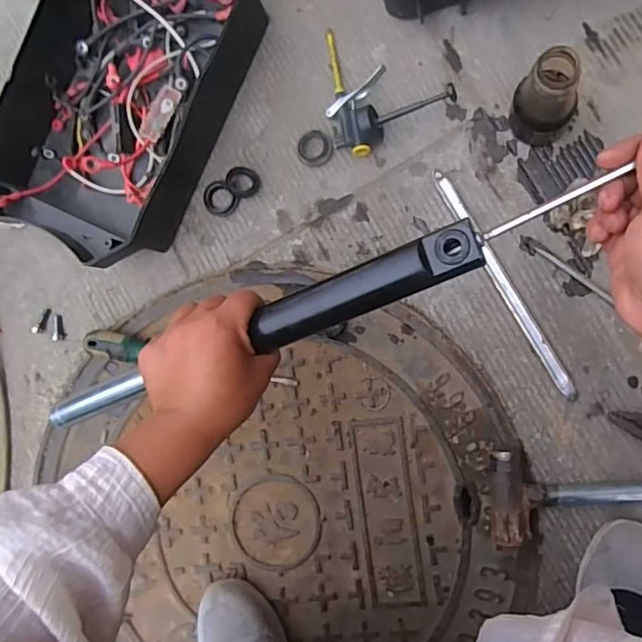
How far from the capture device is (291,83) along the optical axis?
644 millimetres

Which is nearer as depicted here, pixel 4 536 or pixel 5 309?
pixel 4 536

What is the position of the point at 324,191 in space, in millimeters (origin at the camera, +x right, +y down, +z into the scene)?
(8, -153, 626)

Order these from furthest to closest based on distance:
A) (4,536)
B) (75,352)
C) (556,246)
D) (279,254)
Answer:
1. (75,352)
2. (279,254)
3. (556,246)
4. (4,536)

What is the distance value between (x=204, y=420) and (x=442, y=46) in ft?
1.655

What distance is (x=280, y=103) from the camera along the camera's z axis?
647 millimetres

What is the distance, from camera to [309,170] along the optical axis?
0.629m

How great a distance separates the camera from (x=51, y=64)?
0.668 meters

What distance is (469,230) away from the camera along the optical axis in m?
0.346

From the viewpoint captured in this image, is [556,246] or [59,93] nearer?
[556,246]

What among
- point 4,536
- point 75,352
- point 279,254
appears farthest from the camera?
point 75,352

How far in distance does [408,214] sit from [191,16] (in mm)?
366

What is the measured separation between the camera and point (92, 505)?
32.7cm

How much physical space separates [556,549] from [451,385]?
8.32 inches

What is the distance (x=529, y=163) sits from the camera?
0.570 m

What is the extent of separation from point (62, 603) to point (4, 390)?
0.498 metres

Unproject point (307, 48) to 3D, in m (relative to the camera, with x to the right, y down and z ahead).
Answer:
(-0.012, -0.326, 0.641)

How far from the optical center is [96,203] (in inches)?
27.64

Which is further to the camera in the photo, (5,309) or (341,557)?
(5,309)

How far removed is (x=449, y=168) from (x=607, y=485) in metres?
0.389

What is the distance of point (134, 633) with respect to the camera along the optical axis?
66.7 centimetres

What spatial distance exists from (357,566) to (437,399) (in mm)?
217

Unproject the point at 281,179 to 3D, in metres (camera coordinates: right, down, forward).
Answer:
(-0.043, -0.169, 0.639)
